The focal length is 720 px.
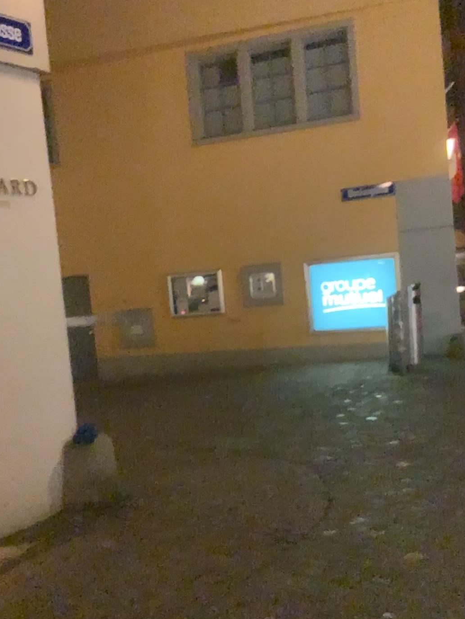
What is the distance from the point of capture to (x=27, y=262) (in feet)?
15.9

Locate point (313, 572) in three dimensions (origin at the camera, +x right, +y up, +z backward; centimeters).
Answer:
(41, -132, -362)

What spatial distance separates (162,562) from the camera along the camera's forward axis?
3.94 meters

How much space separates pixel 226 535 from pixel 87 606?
1.05 metres

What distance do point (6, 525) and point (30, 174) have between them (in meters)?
2.32

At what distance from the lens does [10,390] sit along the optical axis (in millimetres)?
4709

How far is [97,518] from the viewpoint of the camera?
4690 millimetres

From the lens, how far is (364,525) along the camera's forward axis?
165 inches

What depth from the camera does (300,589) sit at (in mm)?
3446

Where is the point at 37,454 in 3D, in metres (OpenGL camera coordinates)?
(-1.32, -0.98, -4.84)

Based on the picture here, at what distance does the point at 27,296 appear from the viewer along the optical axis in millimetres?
4846

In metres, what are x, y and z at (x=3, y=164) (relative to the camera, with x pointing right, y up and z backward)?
(-1.50, 0.95, -4.72)

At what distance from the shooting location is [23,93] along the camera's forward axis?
490 cm

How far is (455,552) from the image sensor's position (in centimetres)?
368
